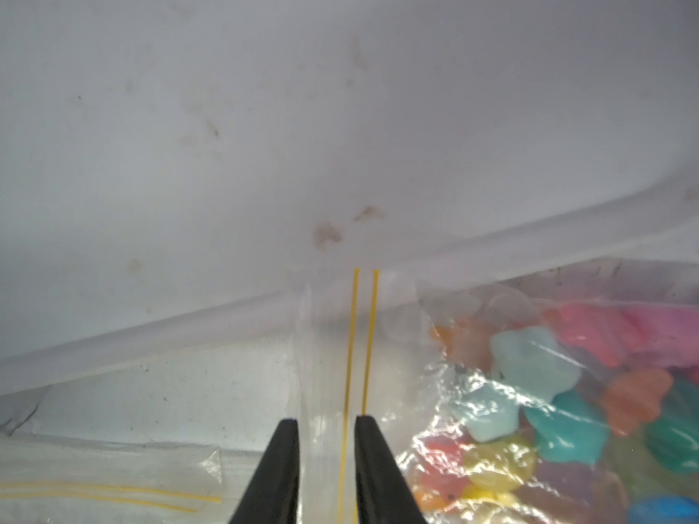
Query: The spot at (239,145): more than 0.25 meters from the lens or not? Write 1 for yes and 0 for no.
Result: 0
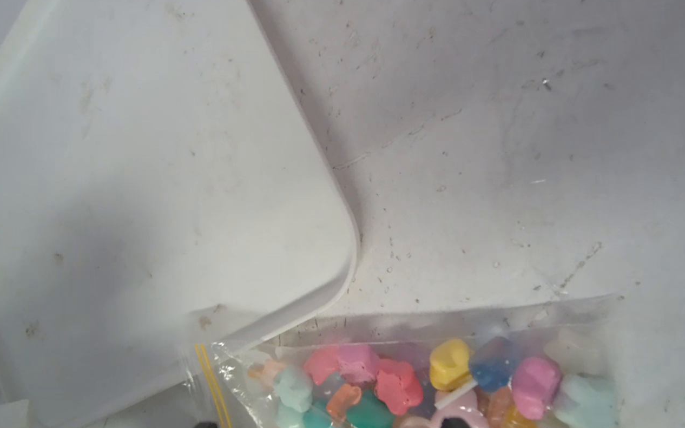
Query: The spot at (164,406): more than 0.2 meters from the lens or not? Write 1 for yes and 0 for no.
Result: 1
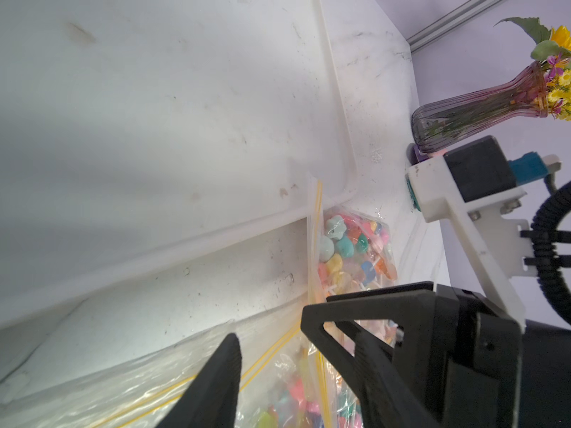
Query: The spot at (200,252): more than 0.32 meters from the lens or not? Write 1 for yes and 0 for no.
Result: 0
